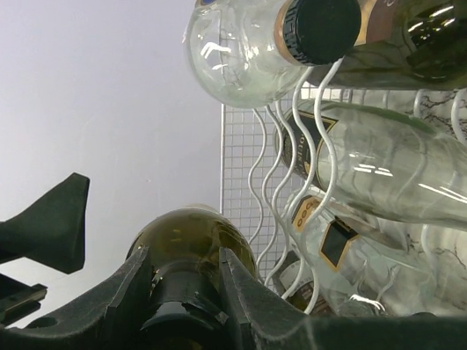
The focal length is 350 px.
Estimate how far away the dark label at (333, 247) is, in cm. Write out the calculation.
Real size ≈ 3.7 cm
Endpoints: (325, 261), (347, 225)
Size in the image = √((347 - 325)² + (261 - 225)²) = 42 px
Distance = focal length × real size / size in the image = 350 × 3.7 / 42 = 30.8 cm
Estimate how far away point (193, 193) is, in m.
0.58
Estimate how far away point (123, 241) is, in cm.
57.2
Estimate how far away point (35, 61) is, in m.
0.57
